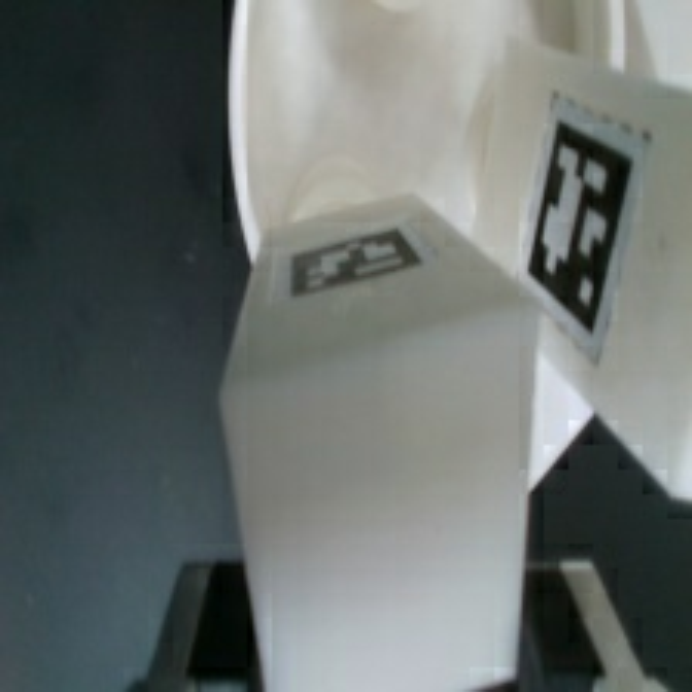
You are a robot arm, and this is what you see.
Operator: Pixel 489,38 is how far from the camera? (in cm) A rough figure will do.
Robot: 14 cm
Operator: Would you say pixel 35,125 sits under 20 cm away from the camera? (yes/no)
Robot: yes
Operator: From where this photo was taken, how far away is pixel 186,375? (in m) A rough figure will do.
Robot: 0.17 m
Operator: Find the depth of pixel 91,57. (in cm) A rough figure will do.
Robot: 14 cm
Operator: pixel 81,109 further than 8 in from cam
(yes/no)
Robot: no
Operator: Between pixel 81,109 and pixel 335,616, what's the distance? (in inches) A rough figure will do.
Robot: 5 in
